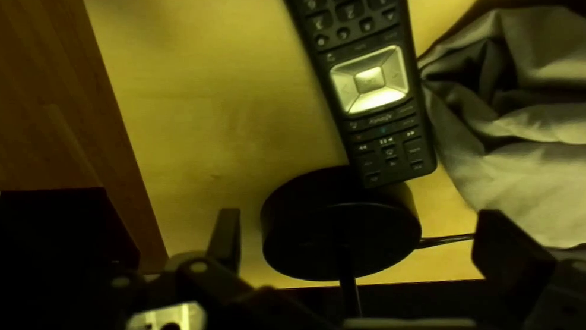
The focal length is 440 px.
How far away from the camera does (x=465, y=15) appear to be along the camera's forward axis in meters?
0.210

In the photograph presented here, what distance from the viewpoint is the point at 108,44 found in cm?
20.7

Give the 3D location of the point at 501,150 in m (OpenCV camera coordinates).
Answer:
(0.095, -0.006, 0.206)

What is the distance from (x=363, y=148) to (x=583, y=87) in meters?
0.101

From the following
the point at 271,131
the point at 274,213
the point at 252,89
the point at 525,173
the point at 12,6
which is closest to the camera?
the point at 525,173

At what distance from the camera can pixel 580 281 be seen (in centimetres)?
11.1

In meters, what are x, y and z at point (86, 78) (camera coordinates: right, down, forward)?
(-0.665, -0.279, 1.379)

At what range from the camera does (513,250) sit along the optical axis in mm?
136

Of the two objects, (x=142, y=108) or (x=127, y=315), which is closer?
(x=127, y=315)

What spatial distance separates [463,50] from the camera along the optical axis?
8.61 inches

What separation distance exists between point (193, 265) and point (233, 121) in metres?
0.149

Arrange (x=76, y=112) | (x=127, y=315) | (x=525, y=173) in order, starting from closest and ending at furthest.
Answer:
(x=127, y=315), (x=525, y=173), (x=76, y=112)

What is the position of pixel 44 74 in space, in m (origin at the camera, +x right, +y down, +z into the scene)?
(-0.791, -0.288, 1.361)

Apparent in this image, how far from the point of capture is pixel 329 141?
0.273 metres

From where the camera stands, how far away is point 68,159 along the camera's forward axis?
5.518 feet

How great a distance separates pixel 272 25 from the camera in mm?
205

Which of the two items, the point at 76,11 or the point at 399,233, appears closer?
the point at 399,233

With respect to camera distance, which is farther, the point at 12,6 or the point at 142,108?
the point at 12,6

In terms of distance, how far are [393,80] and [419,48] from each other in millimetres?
30

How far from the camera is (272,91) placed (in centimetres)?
23.8

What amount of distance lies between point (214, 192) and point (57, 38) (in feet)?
3.971

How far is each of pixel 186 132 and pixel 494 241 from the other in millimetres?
177

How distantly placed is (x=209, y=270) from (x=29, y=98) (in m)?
1.595
